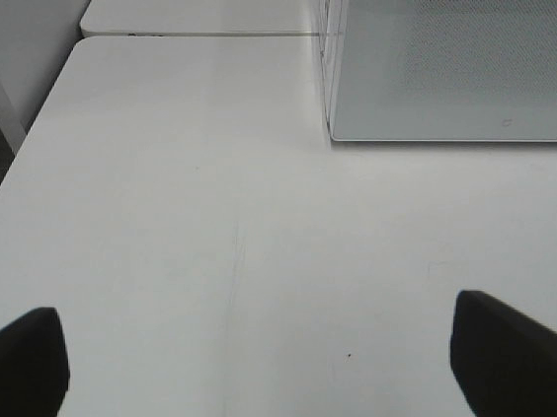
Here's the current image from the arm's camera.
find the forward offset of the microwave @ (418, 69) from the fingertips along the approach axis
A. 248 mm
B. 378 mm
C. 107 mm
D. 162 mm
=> B
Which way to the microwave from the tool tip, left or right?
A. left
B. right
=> B
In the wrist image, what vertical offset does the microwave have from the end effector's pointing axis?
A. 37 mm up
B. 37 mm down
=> A
